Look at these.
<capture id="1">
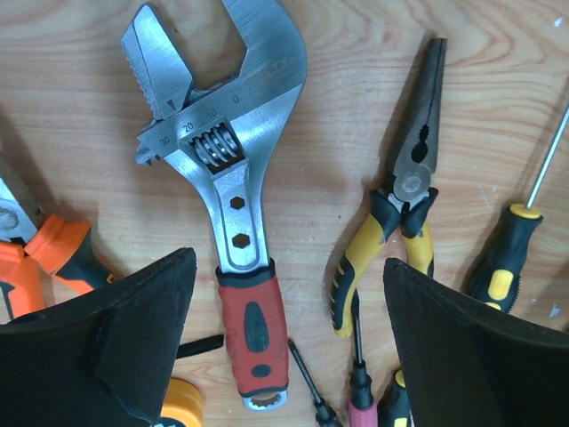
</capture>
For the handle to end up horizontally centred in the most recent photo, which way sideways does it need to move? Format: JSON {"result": "left"}
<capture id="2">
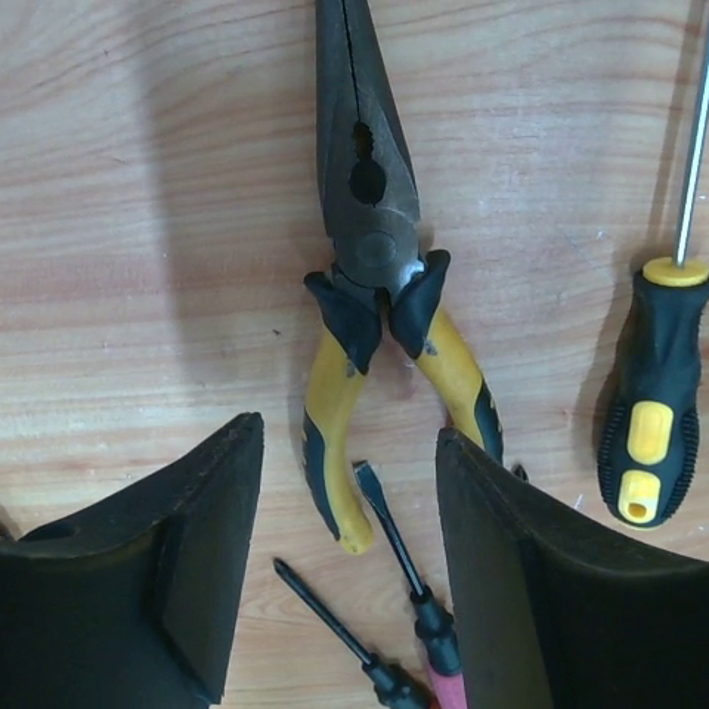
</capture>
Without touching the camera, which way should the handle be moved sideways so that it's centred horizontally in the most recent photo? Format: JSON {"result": "left"}
